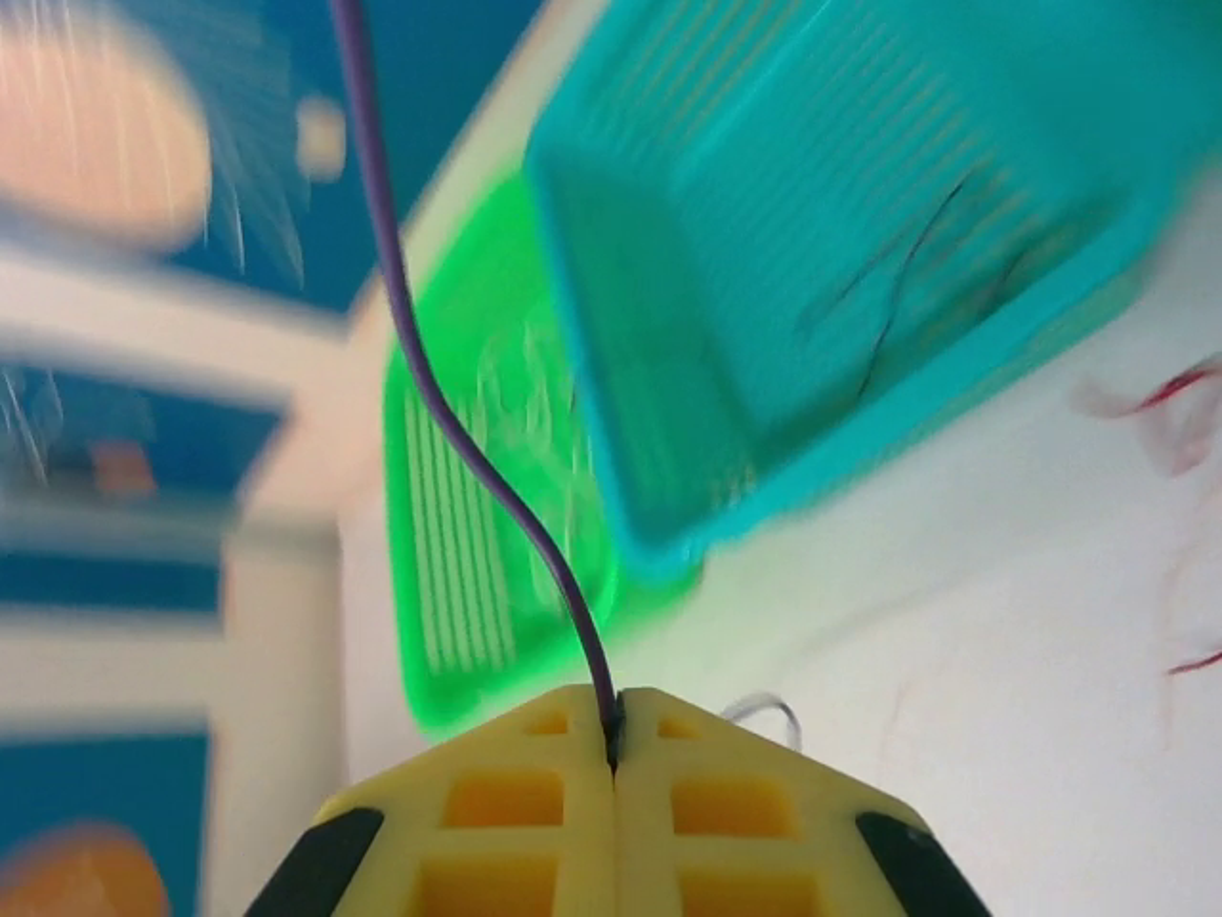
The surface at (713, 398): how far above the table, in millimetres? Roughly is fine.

24 mm.

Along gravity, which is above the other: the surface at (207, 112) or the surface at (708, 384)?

The surface at (207, 112).

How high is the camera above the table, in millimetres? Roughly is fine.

333 mm.

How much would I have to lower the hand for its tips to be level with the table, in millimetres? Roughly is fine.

270 mm.

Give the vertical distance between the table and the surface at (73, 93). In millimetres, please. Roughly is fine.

356 mm.

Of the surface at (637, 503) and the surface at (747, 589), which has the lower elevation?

The surface at (747, 589).

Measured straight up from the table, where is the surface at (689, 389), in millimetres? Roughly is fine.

38 mm.

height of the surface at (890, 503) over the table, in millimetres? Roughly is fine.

0 mm.

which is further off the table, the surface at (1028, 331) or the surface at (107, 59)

The surface at (107, 59).

